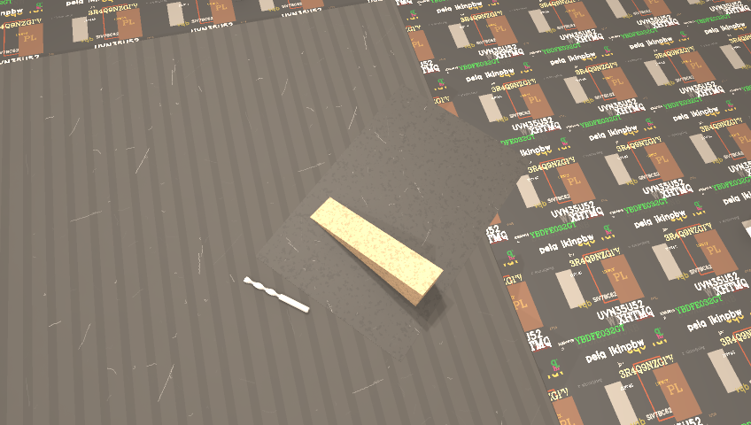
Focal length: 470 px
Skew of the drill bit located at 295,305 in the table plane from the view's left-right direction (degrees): 25
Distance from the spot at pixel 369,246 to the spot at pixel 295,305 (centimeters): 11.9
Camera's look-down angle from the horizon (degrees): 67
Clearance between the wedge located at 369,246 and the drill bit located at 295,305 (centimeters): 9.1
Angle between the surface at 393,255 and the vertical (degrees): 72
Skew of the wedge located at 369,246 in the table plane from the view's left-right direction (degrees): 41
